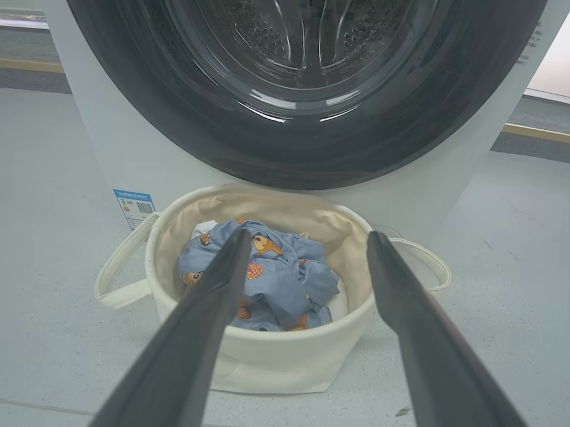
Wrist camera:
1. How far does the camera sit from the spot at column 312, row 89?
~39.9 centimetres
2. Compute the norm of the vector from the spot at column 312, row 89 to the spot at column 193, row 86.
~15.3 centimetres
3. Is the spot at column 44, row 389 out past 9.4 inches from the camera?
yes
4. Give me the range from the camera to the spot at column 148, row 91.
~36.9 centimetres
